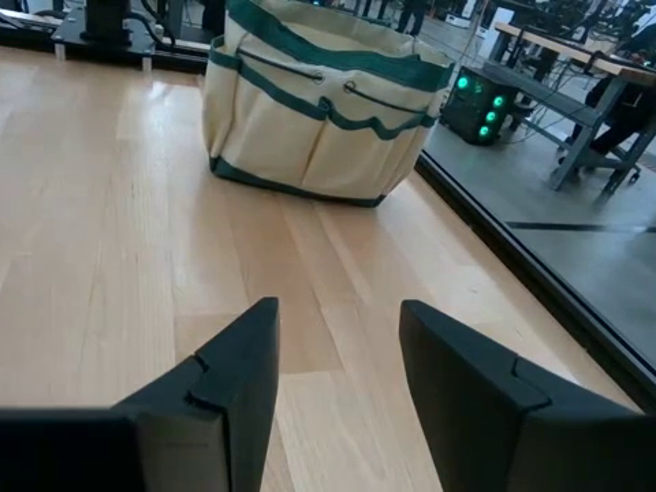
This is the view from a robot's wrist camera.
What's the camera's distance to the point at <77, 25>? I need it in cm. That's 60.1 centimetres.
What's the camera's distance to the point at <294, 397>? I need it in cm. That's 23.9 centimetres.
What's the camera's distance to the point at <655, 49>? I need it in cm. That's 273.2 centimetres.
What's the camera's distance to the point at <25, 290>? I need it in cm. That's 24.5 centimetres.
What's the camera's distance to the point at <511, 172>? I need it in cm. That's 312.5 centimetres.
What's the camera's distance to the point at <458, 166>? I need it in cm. That's 300.0 centimetres.
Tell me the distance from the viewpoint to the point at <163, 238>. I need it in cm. Somewhere near 31.6 centimetres.
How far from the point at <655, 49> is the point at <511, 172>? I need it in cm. roughly 103.0 centimetres
